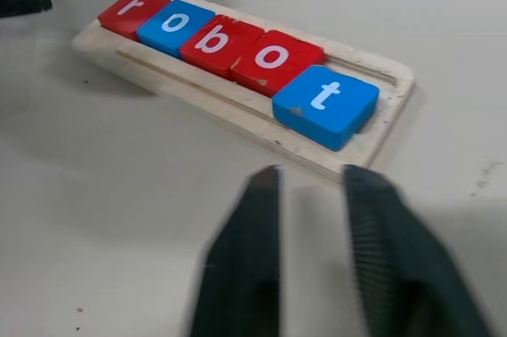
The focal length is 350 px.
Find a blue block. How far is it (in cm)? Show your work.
Location: (310, 107)
Opposite edges: (289, 84), (363, 123)
Span in the image = √((363 - 289)² + (123 - 84)²) = 84 px
Actual span ≈ 3.1 cm
Depth = focal length × actual span / span in the image = 350 × 3.1 / 84 = 12.9 cm
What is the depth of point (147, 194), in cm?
13.0
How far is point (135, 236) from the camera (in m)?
0.121
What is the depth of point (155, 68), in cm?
16.3
